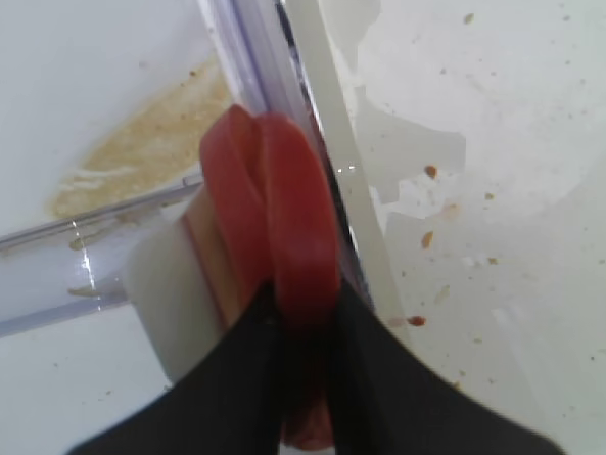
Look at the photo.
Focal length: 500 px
**Question:** Who's farther from the camera here, the spot at pixel (492, 426) or the spot at pixel (162, 134)?
**Answer:** spot at pixel (162, 134)

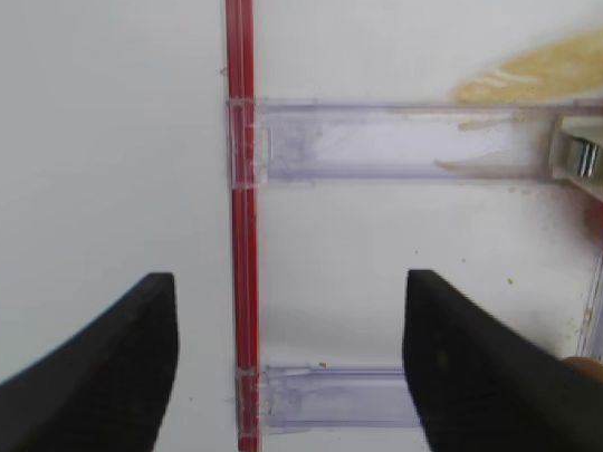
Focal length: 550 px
**Question:** Who's farther from the camera here, the spot at pixel (359, 400) or the spot at pixel (382, 130)?
**Answer:** spot at pixel (359, 400)

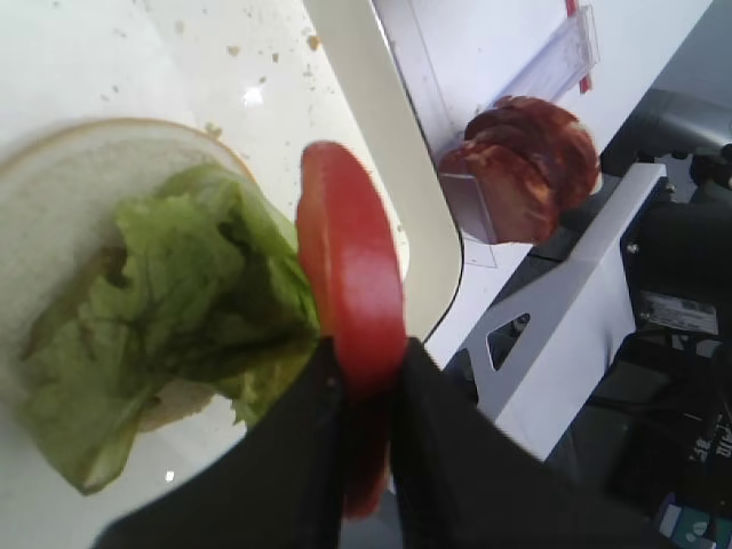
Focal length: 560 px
**Question:** Who's farther from the camera here, the spot at pixel (167, 509) or the spot at pixel (689, 118)?
**Answer:** spot at pixel (689, 118)

